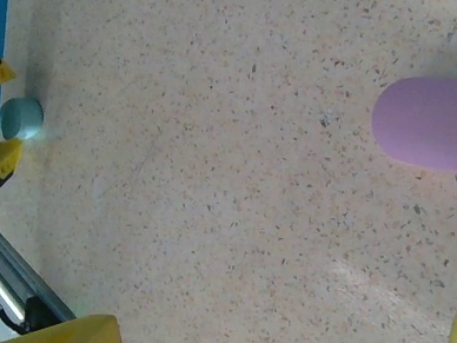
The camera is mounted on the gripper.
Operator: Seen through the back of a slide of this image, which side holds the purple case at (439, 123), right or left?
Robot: left
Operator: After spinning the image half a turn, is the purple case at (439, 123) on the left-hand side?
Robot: yes
